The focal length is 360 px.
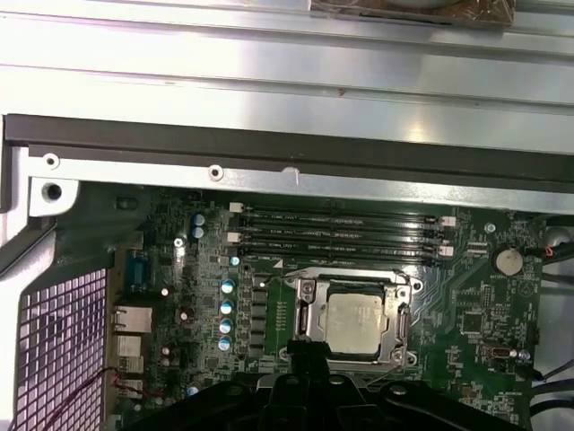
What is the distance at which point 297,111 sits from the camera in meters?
0.286

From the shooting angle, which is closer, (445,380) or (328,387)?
(328,387)

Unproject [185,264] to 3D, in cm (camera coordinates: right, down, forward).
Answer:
(-7.5, 3.3, 26.2)

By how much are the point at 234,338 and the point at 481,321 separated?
0.619ft

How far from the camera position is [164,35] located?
0.916ft

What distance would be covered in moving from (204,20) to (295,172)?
232 millimetres

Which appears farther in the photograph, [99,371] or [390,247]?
[390,247]

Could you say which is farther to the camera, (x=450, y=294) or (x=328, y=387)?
(x=450, y=294)

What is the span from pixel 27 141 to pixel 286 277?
7.35 inches

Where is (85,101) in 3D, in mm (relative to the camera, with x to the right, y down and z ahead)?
(-159, -94, 278)

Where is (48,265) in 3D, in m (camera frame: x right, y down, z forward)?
(-0.084, 0.016, 0.124)

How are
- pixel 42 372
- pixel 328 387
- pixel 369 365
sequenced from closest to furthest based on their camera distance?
pixel 328 387, pixel 42 372, pixel 369 365

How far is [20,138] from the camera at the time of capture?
0.107 m

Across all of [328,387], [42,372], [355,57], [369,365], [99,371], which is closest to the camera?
[328,387]

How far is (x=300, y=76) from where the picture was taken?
28.5 centimetres

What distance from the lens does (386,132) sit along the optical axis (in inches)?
11.37

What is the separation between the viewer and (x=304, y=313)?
260 millimetres

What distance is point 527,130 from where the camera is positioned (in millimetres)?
291

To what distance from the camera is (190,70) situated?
281 millimetres

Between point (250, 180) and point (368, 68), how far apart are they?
0.726 feet

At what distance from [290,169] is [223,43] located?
0.218m

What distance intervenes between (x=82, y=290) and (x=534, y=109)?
14.04 inches

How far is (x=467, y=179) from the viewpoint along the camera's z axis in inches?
4.42
